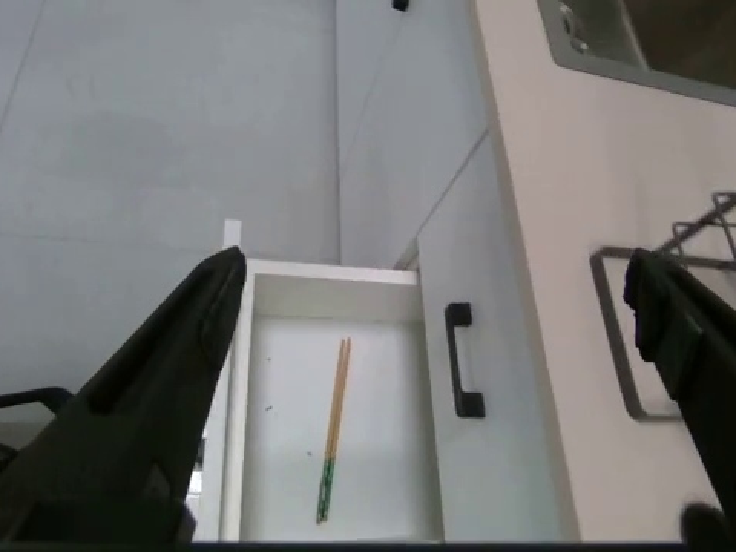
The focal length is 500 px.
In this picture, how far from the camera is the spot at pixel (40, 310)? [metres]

1.013 m.

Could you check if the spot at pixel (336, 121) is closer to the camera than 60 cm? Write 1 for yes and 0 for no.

0

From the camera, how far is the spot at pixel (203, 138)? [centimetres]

124.0 cm.

